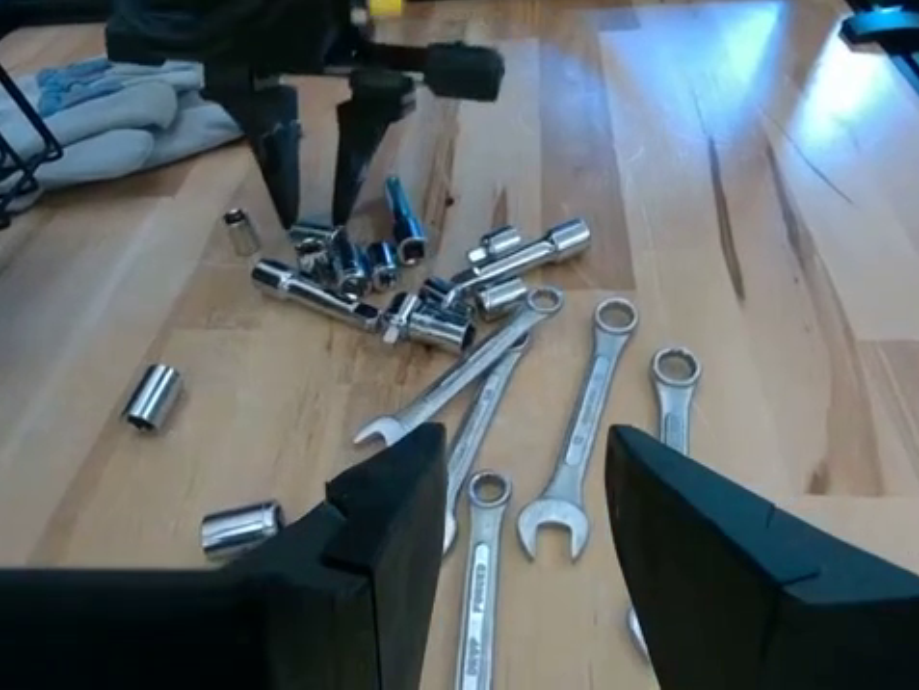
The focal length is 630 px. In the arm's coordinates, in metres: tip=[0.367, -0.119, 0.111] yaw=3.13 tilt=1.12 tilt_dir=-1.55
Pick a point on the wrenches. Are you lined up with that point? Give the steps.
Wrenches: pixel (573, 450)
Going straight down, the gripper lands at: (512, 669)
Gap right in the image ~ 0.028 m
Gap up in the image ~ 0.075 m
Image right, in the arm's axes = (cos(yaw), sin(yaw)) = (cos(3.13), sin(3.13)) = (-1.000, 0.012)
Image up, in the arm's axes = (-sin(yaw), cos(yaw)) = (-0.012, -1.000)
Move = gap right * image right + gap up * image up = 0.028 * (-1.000, 0.012) + 0.075 * (-0.012, -1.000) = (-0.029, -0.075) m
Target = tip + move = (0.367, -0.119) + (-0.029, -0.075) = (0.338, -0.194) m
Distance to move = sqrt((-0.029)**2 + (-0.075)**2) = 0.080 m
Lined up (within 0.02 m)? 0.080 >= 0.02, so no
